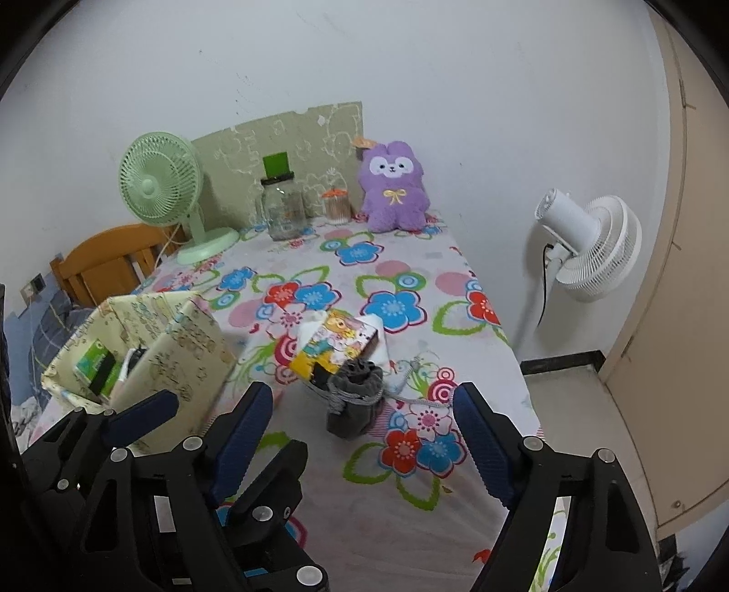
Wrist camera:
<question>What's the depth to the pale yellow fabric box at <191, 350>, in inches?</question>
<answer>The camera is 8.6 in from the pale yellow fabric box at <191, 350>.</answer>
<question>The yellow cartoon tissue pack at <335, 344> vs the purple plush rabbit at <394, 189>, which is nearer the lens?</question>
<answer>Should be the yellow cartoon tissue pack.</answer>
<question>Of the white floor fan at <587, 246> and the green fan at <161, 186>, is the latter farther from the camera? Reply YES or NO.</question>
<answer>NO</answer>
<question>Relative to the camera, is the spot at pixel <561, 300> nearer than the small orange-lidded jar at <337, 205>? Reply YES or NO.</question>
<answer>NO</answer>
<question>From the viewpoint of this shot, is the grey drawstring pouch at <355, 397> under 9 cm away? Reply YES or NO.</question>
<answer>NO</answer>
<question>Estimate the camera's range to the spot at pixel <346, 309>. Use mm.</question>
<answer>I'd estimate 354 mm.</answer>
